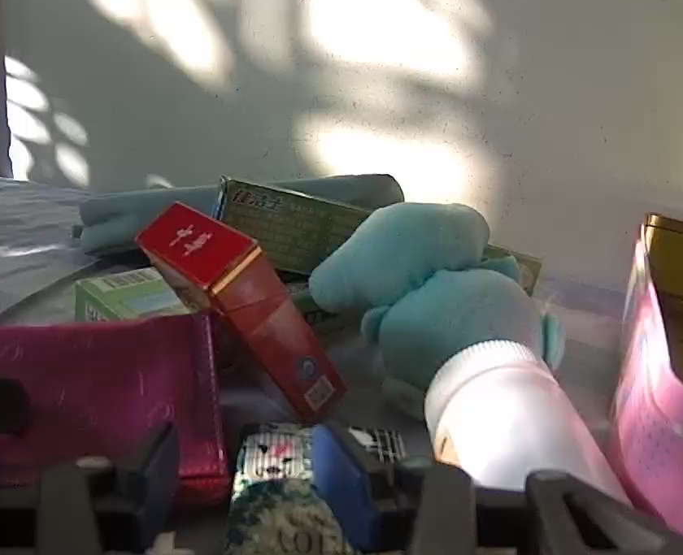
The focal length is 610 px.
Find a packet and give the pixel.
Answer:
(289, 516)

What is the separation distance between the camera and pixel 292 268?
0.31 m

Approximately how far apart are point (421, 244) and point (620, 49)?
264 mm

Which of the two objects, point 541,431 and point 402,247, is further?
point 402,247

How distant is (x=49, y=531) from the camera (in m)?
0.07

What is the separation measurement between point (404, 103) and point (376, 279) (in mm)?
236

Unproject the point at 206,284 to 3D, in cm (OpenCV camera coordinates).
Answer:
(-4.3, 0.2, 19.2)

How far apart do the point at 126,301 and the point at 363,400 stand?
0.390ft

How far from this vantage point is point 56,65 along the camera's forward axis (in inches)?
21.74

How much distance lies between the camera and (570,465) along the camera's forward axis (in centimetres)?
15.2

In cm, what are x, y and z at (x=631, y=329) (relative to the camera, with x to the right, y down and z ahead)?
(13.4, 2.3, 25.6)

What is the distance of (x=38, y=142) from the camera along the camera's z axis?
0.59 metres

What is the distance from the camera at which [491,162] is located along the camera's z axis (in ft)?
1.49

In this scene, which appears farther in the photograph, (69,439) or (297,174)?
(297,174)

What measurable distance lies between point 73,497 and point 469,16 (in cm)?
43.4

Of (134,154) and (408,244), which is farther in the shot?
(134,154)

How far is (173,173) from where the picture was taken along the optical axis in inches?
21.78

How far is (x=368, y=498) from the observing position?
0.10 m
